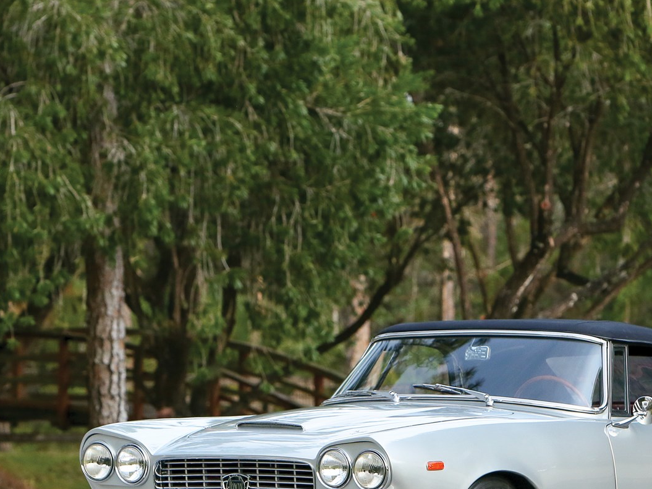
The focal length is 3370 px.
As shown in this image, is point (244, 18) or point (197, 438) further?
point (244, 18)

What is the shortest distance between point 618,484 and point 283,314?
26537 mm

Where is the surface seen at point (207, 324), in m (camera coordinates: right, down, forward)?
(-1.52, 1.03, 43.33)

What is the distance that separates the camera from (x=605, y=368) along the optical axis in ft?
60.5

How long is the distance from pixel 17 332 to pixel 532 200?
10.5m

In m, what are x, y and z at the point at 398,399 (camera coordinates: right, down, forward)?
(0.40, 0.84, 18.30)

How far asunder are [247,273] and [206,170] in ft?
13.9

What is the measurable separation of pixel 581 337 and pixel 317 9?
71.1 ft

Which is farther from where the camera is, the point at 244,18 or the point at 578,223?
the point at 578,223

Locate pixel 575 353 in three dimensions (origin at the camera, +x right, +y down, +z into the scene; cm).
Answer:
(137, 60, 1851)

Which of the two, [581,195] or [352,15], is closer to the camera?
[352,15]

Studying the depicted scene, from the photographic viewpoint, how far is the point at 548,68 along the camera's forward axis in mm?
48889

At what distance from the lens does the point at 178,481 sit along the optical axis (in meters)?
17.0

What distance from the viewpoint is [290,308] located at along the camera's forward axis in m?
43.5

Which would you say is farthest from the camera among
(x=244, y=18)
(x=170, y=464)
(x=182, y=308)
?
(x=182, y=308)

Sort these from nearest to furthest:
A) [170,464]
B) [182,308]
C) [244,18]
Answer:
[170,464] → [244,18] → [182,308]

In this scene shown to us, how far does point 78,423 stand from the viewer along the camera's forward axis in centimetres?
5900

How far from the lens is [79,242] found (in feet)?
131

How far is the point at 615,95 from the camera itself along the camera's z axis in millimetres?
48231

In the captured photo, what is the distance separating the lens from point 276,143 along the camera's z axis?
4103cm

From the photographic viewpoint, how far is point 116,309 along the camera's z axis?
1692 inches

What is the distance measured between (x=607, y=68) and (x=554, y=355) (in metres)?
28.6

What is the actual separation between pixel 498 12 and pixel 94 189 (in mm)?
10896
